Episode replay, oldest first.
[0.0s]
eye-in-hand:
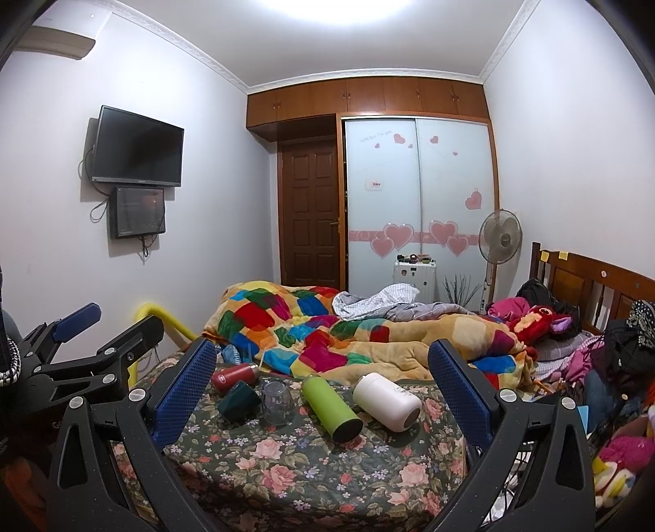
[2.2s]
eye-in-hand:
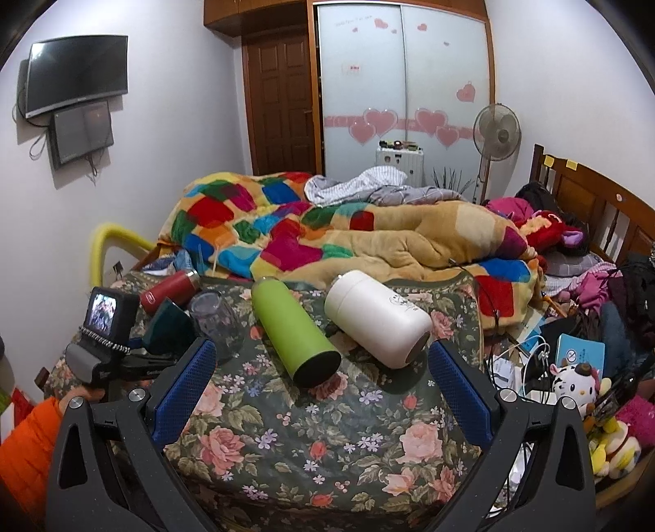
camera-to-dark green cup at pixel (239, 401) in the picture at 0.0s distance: 18.2 inches
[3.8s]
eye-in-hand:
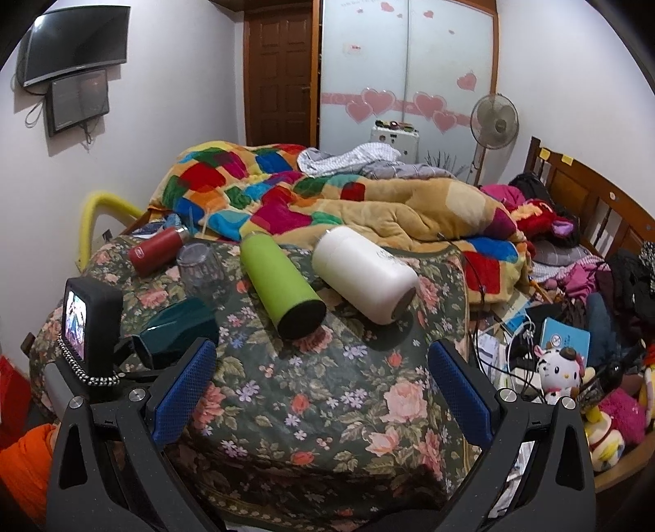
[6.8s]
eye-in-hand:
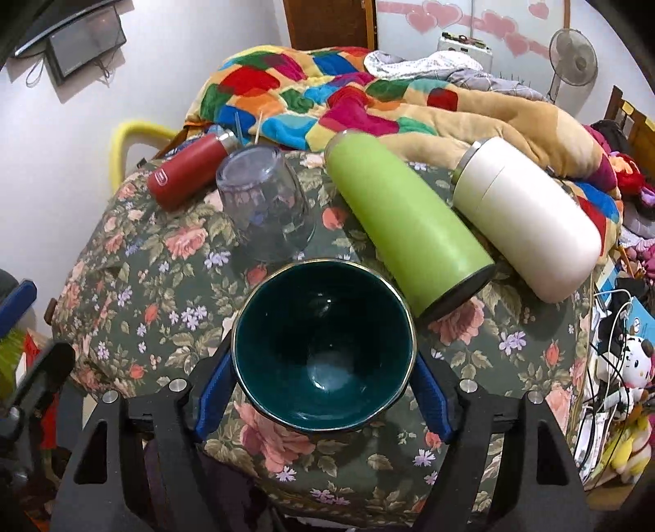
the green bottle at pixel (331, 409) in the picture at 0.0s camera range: 17.2 inches
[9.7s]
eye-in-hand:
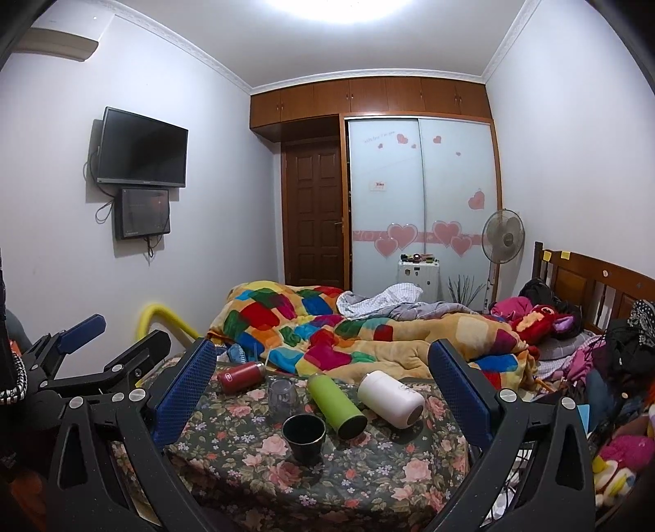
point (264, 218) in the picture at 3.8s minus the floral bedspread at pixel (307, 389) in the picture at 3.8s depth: 15.6 inches
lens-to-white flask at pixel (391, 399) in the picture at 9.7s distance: 17.0 inches
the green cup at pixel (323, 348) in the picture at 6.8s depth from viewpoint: 5.5 inches
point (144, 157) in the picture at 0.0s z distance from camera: 44.6 inches
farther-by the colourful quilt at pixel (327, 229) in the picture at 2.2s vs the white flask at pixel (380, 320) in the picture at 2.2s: 21.3 inches
